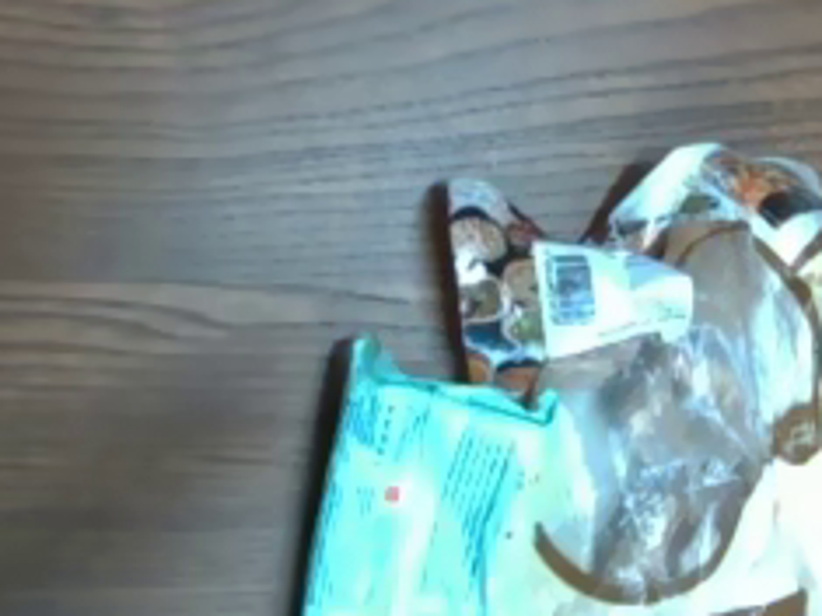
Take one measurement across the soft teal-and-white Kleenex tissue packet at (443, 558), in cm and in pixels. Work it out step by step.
True size: about 6.5 cm
Opposite edges: (317, 530), (512, 574)
Size in the image = sqrt((512 - 317)^2 + (574 - 530)^2) = 200 px
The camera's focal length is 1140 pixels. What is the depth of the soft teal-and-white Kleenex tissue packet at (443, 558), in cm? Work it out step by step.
Distance from the camera = focal length * true size / size in the image = 1140 * 6.5 / 200 = 37.0 cm
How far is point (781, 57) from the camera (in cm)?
42.7
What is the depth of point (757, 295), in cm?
38.9
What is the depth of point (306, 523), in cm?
37.7
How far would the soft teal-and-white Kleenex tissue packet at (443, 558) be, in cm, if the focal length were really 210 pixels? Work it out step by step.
Distance from the camera = focal length * true size / size in the image = 210 * 6.5 / 200 = 6.8 cm
